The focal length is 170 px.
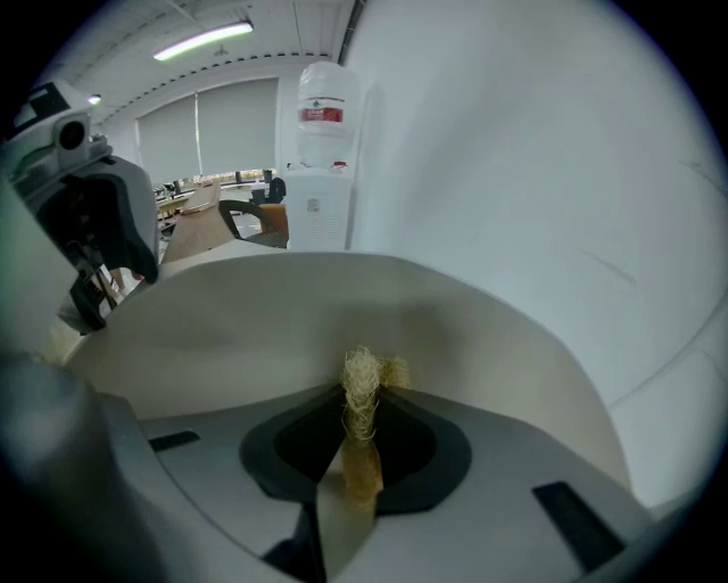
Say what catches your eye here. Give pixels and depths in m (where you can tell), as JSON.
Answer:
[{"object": "thin straw-coloured scrubber", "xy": [362, 401], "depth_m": 0.091}, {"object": "water dispenser", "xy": [322, 159]}]

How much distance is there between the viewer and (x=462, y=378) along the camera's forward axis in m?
0.112

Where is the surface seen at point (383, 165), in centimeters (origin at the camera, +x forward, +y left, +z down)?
(40.7, -6.0, -36.0)

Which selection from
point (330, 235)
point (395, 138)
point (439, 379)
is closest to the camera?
point (439, 379)

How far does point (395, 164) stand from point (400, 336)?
405 millimetres

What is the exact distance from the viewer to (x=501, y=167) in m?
0.120

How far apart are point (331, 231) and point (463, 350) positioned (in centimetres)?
80.4

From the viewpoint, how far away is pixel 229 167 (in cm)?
197.7

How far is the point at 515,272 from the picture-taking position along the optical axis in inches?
4.95

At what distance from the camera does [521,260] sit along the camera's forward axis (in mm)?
119

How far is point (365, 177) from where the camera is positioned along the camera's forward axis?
0.576m

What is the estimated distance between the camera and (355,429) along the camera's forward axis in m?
0.090

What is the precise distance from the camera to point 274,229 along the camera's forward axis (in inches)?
44.36

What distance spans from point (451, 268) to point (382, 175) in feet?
1.218

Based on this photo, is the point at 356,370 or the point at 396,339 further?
the point at 396,339

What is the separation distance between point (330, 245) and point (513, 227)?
0.805m

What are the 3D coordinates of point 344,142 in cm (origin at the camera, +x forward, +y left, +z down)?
(56.3, 7.4, -62.4)

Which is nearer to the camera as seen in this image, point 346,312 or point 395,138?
point 346,312
